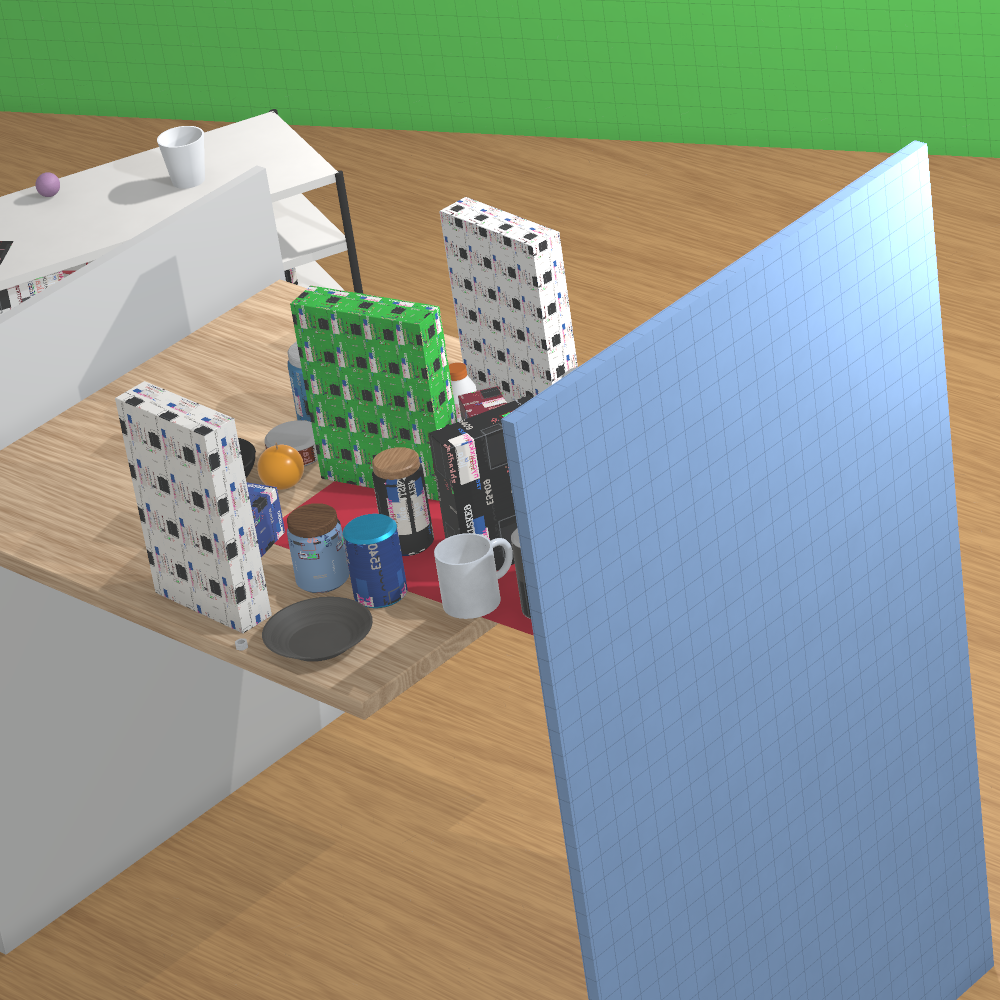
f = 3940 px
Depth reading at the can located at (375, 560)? 5.29 m
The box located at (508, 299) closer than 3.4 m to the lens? No
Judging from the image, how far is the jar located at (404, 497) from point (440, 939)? 0.94 m
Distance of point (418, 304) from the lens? 5.44 m
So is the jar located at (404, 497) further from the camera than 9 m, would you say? No
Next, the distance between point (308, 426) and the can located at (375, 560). 0.47 m
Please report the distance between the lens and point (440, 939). 6.03 m
